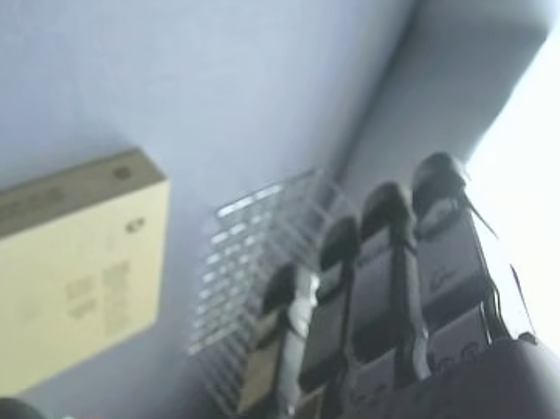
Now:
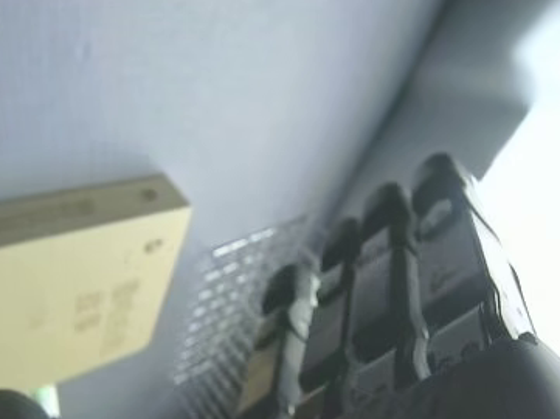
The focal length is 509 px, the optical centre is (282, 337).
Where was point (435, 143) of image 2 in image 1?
[447, 80]
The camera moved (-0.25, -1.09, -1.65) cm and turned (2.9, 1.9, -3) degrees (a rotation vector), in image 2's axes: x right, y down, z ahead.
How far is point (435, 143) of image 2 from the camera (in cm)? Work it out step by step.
Match in image 1: (447, 80)
Lens distortion: small
Without the rotation = (447, 80) rotated by (-2.9, -1.9, 3) degrees = (437, 122)
Parallax in y = 122 − 143 = -21 px
Pixels from centre = 122 − 337 = -215 px
Depth = (focal length × move down − pixels from centre × move ahead) ÷ parallax = (509 × (-1.09) − (-215) × (-1.65)) ÷ (-21) = (-554.81 − 354.75) ÷ (-21) = -909.56 ÷ (-21) = 43.3 cm
